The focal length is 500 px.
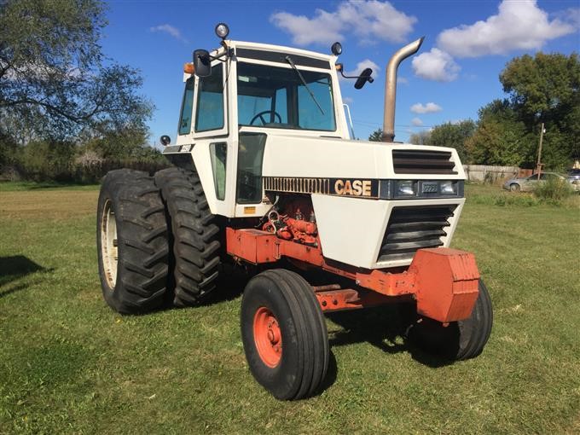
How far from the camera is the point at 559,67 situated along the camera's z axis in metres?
46.1

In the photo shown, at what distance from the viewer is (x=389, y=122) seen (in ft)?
12.9

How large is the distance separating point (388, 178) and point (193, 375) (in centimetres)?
212

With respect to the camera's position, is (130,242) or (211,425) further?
(130,242)

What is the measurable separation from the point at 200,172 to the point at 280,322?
2095 mm

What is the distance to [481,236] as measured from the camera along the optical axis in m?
11.1

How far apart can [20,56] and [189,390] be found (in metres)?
24.3

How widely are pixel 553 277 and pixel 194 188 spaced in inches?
220

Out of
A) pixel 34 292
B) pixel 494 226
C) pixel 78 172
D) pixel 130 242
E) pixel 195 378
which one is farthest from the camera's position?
pixel 78 172

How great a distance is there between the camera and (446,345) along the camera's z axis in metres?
4.21

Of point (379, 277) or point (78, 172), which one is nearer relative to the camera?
point (379, 277)

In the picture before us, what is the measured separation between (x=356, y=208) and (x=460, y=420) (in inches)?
62.4

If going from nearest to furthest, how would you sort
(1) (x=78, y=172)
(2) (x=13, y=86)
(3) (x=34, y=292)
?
(3) (x=34, y=292), (2) (x=13, y=86), (1) (x=78, y=172)

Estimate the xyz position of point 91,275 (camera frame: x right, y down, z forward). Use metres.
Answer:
(-2.68, 0.79, 6.75)

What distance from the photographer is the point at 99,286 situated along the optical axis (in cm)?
626

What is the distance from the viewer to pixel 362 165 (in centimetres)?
340

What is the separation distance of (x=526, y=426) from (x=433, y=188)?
5.58ft

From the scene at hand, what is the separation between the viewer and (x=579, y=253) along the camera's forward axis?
9492mm

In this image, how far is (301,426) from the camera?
3225 mm

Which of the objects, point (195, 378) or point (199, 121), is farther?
point (199, 121)

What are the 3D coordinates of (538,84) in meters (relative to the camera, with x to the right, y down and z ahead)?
(22.97, -12.33, 46.12)

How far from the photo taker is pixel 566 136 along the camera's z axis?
46.3m

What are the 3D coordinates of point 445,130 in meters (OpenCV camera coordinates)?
(23.56, -13.10, 75.56)
